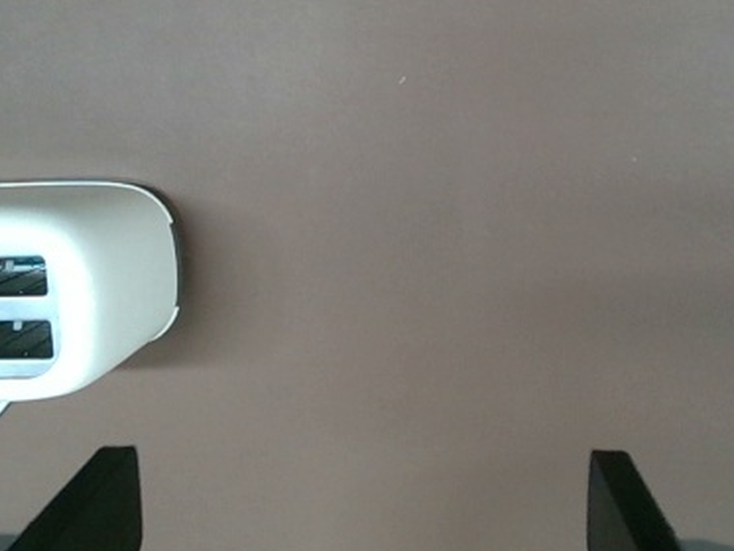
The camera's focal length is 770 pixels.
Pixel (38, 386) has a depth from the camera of 517 millimetres.
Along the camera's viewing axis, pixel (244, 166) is 627 millimetres out.
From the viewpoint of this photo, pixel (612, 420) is 640 millimetres away.
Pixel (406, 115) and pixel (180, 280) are 232 millimetres apart.
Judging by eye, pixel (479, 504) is 665 millimetres from the camera.
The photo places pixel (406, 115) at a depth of 607 millimetres.
